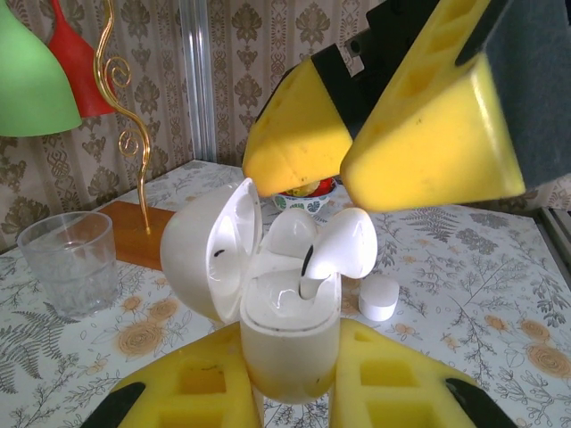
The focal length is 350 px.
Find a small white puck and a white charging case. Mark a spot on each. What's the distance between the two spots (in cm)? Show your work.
Small white puck: pixel (379, 297), depth ≈ 37.3 cm
White charging case: pixel (287, 342), depth ≈ 6.7 cm
Offset across the image ≈ 11.7 cm
Depth offset = 37.3 − 6.7 = 30.6 cm
Straight-line distance = √(offset across the image² + depth offset²) = √(11.7² + 30.6²) = 32.8 cm
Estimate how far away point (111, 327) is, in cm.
35.4
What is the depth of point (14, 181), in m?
0.48
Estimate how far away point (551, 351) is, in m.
0.34
